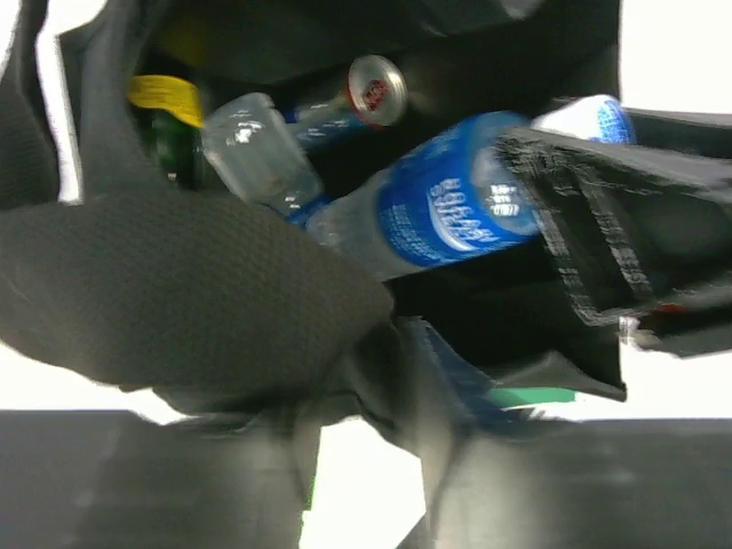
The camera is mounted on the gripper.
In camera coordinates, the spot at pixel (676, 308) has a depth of 16 centimeters.
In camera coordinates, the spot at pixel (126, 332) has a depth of 8 centimeters.
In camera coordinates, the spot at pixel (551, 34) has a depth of 23 centimeters.
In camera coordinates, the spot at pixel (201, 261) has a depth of 8 centimeters.
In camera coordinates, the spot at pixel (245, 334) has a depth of 8 centimeters.
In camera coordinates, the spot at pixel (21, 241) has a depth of 8 centimeters.
